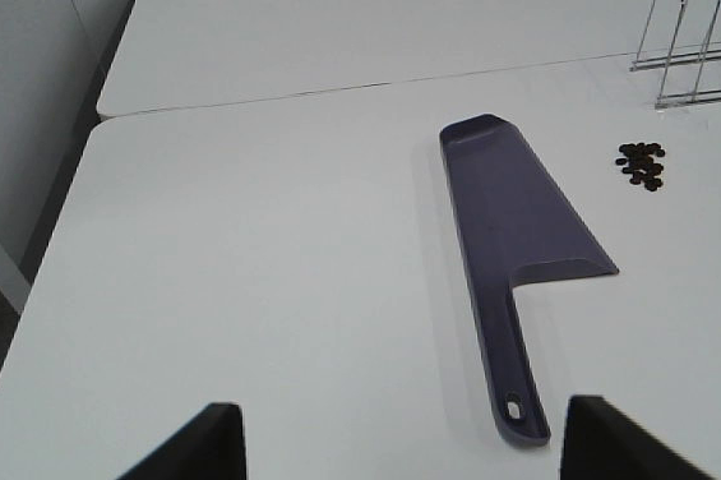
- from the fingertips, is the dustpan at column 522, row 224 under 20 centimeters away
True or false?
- False
